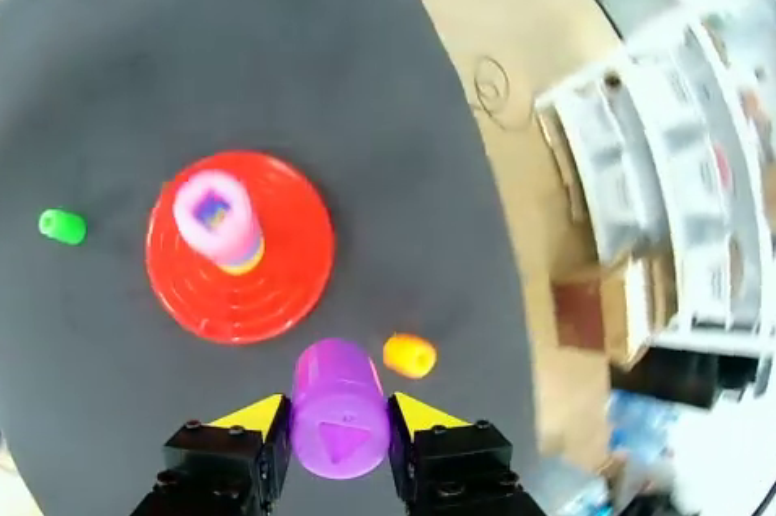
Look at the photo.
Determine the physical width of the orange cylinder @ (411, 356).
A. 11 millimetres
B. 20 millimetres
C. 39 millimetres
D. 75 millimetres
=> C
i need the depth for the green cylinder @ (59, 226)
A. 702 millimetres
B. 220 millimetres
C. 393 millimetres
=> B
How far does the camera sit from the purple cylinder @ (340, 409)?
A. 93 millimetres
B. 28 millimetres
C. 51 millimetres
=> A
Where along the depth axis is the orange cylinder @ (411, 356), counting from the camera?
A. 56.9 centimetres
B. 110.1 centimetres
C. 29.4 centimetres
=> C
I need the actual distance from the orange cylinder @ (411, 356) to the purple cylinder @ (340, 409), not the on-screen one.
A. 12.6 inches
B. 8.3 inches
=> B
